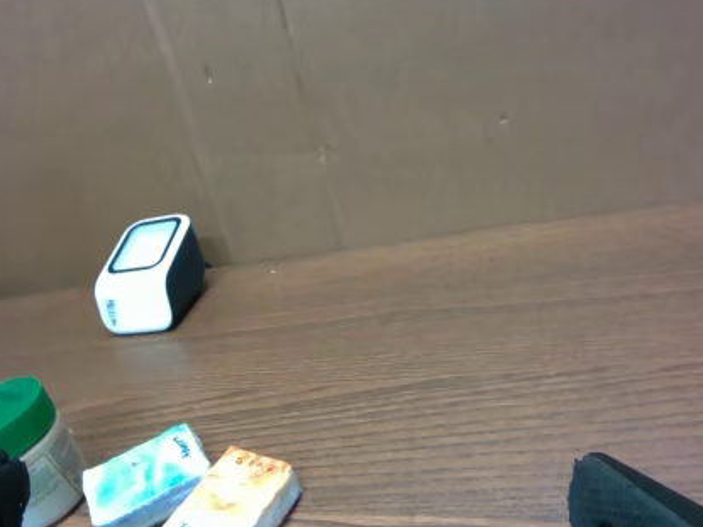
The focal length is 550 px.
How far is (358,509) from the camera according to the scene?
1.022 feet

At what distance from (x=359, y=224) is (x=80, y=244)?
389 millimetres

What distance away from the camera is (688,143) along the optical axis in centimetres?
55.1

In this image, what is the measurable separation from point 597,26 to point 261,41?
318 millimetres

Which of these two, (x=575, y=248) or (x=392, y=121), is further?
(x=392, y=121)

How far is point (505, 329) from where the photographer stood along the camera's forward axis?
1.447ft

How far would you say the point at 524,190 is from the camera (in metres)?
0.594

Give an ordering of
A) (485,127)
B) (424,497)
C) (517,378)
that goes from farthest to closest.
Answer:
1. (485,127)
2. (517,378)
3. (424,497)

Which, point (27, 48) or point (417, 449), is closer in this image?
point (417, 449)

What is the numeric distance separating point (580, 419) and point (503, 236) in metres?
0.280

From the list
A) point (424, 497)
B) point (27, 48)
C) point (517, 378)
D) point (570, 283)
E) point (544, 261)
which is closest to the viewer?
point (424, 497)

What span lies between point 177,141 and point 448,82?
12.25 inches

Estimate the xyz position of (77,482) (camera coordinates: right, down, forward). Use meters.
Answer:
(-0.187, 0.149, 0.355)

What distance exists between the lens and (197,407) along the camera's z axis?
43.2 cm

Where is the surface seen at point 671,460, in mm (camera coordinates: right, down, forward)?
(170, 105, 302)

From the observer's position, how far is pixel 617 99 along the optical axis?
0.542 metres

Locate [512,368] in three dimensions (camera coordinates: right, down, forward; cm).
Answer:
(11.3, 7.4, 39.7)

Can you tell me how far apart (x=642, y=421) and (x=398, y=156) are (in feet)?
1.179

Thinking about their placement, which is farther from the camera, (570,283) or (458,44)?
(458,44)

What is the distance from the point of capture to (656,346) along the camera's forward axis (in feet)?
1.266

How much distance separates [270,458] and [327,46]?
1.342 feet

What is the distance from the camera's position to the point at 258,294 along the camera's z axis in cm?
60.0

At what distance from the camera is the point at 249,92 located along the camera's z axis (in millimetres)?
592
